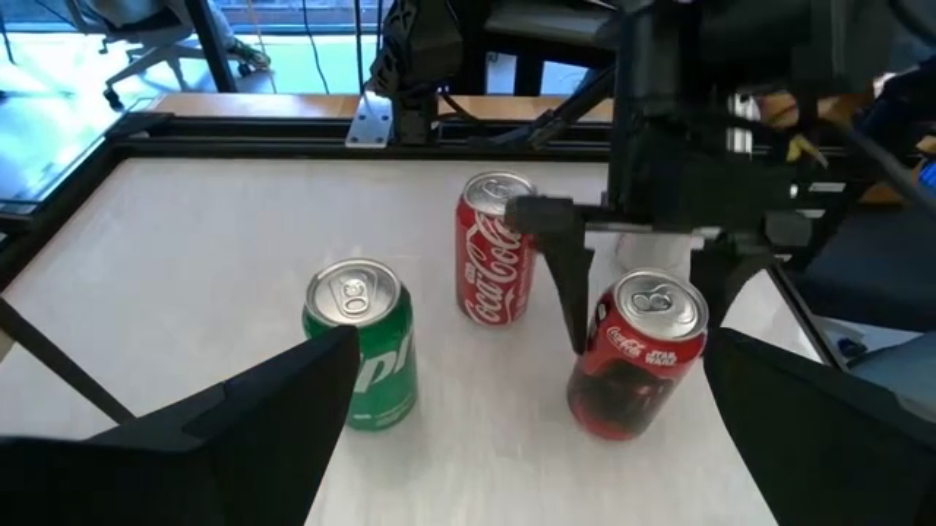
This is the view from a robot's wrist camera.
**Question:** From the camera's perspective, if the gripper moves sideways to knock the green can located at (356, 294) aside, is the gripper side farthest from the green can located at (356, 294) its left or right?
**Answer:** right

**Question:** If a robot used the red cola can located at (645, 348)'s position as its estimate of where the green can located at (356, 294) is, which way would that estimate be off in the image, left or right?
**Answer:** right

**Question:** Which direction in the picture, left or right, would the red cola can located at (645, 348) travel if it were pushed directly away from the gripper?
**Answer:** right

